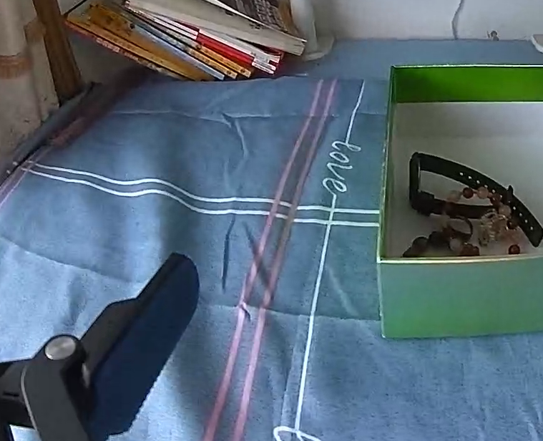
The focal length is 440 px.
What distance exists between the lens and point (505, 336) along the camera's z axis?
0.226 meters

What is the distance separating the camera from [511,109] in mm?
325

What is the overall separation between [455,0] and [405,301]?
0.492 metres

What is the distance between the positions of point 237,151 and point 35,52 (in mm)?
289

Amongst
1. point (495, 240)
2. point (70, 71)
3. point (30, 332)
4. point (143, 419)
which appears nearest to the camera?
point (143, 419)

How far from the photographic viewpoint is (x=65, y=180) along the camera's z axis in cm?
43.9

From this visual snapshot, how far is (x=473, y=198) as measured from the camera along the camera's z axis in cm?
28.8

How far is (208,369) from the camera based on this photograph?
0.845ft

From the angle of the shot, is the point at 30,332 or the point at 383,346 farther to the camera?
the point at 30,332

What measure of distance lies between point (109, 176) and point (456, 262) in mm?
351

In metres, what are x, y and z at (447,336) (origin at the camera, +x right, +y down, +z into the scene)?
(0.096, 0.070, 0.233)

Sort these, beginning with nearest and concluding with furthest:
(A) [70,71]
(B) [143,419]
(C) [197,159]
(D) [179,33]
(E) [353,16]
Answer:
(B) [143,419]
(C) [197,159]
(D) [179,33]
(A) [70,71]
(E) [353,16]

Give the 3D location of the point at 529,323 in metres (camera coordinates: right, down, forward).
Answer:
(0.138, 0.064, 0.213)

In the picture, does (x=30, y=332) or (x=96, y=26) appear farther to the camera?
(x=96, y=26)

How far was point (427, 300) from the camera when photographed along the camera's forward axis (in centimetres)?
21.0

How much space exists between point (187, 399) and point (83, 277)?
0.476 feet

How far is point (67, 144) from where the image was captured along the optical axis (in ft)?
1.632

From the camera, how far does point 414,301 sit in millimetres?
213

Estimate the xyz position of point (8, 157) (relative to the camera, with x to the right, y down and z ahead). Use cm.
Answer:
(-32.9, -5.7, 47.2)

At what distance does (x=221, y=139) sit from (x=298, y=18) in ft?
0.709

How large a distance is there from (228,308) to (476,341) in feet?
0.510

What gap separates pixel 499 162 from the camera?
328 millimetres

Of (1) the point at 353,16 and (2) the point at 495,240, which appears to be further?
(1) the point at 353,16
